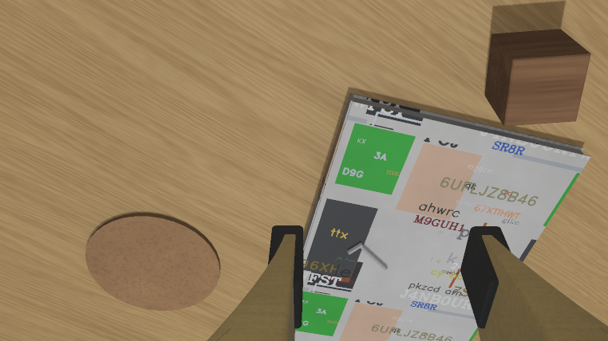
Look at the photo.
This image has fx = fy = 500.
(1) If the end effector travels 30 centimetres straight along where it's pointed, does it stop short of the cube @ (x=535, y=76)?
Solution: no
(2) How big is the gap between the gripper tips and the coaster @ (x=153, y=261) (cm)? Round it. Spell it out.
Solution: thirty-two centimetres
(3) If the gripper were to line up with the book @ (x=419, y=219), would it shift left or right?
Solution: right
(4) How far is the fingertip position from the hex key @ (x=369, y=253) (cm)? Round it. Spell it out.
Solution: twenty-six centimetres
(5) Compare the point at (x=523, y=178) and the point at (x=475, y=34): which is nearer the fingertips?
Solution: the point at (x=475, y=34)
(6) left or right of the jaws: the cube @ (x=535, y=76)
Solution: right
(7) How far are you from the point at (x=252, y=27)? Measure from the fingertips. In cm, please. Round it. Spell it out.
Solution: twenty-one centimetres
